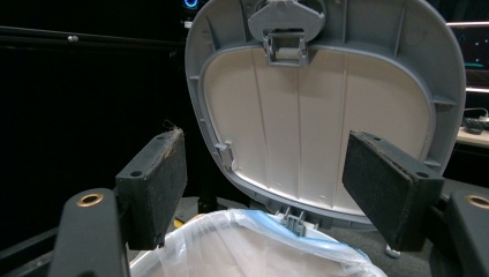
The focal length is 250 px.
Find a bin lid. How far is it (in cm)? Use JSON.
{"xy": [308, 70], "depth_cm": 16.5}
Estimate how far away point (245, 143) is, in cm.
24.1
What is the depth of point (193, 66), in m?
0.211
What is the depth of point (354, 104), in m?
0.164
